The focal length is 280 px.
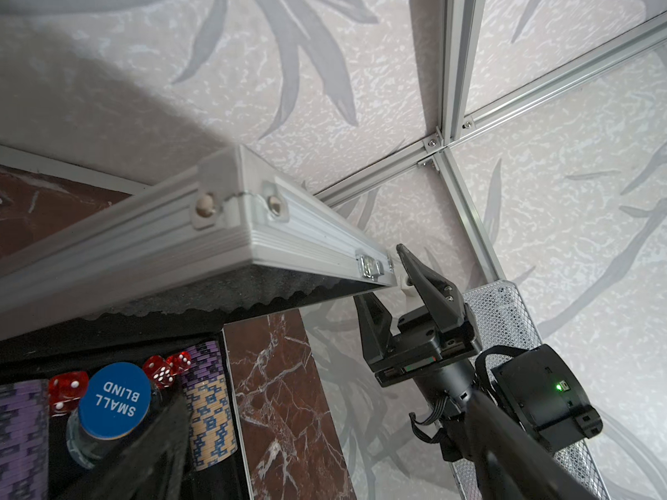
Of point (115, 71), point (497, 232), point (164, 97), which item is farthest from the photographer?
point (497, 232)

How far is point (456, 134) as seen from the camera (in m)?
0.471

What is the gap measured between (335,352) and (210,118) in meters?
0.466

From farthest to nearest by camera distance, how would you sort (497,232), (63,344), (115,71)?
1. (497,232)
2. (115,71)
3. (63,344)

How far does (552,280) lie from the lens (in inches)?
18.55

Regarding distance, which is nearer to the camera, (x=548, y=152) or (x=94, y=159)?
(x=94, y=159)

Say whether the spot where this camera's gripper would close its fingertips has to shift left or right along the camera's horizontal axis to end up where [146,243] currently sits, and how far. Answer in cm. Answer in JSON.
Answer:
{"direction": "left", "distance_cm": 5.5}

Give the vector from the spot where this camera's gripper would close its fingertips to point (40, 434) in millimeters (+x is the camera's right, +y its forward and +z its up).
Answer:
(-172, 71, -50)

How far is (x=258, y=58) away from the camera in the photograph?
265mm

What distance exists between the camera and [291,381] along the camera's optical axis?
0.463m

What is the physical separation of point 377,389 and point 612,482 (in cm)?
38.6

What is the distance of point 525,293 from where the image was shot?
485 millimetres

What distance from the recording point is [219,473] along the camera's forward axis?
0.923 ft

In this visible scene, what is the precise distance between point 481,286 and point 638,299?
0.234 metres

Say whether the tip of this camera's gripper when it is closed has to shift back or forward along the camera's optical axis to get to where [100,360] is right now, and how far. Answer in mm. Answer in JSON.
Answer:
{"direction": "forward", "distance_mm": 117}

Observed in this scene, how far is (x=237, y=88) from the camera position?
28.9 cm

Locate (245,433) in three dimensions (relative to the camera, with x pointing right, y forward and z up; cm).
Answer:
(-10.7, 34.6, -21.0)

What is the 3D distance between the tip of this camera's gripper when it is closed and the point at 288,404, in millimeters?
388

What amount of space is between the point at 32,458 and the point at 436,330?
0.275m

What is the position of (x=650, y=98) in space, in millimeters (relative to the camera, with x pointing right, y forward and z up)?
(507, 433, 227)

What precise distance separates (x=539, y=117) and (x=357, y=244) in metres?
0.533

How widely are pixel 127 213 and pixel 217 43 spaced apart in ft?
0.727

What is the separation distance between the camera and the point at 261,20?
0.234m

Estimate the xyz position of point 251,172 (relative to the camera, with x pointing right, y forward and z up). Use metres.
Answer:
(-0.022, 0.076, 0.019)

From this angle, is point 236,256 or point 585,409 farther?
point 585,409

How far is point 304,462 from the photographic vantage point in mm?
421

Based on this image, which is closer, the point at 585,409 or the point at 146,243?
the point at 146,243
